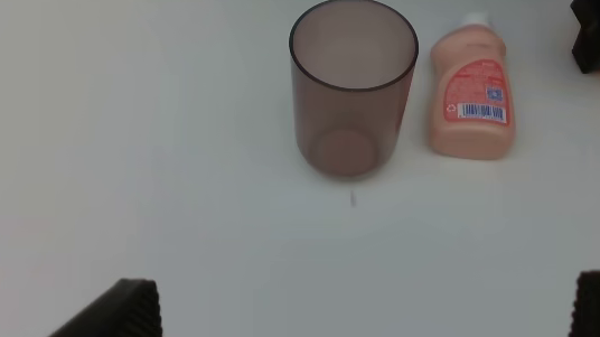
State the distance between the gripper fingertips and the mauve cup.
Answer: about 263 millimeters
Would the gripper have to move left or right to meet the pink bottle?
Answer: right
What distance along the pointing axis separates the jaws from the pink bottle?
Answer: about 290 millimeters
